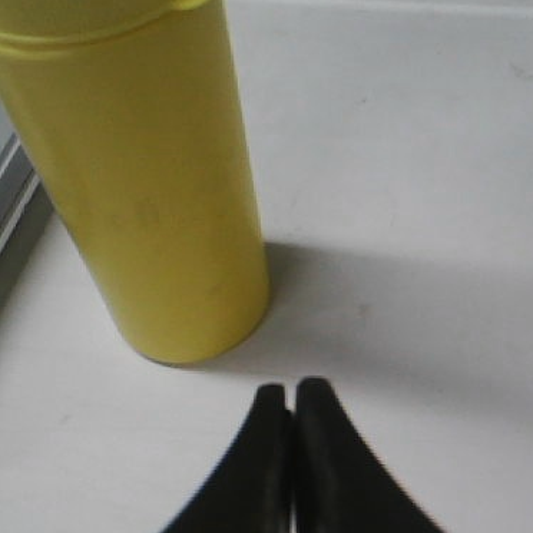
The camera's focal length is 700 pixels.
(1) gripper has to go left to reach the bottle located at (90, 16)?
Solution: Yes.
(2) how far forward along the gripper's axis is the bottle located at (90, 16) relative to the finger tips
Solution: 0.057m forward.
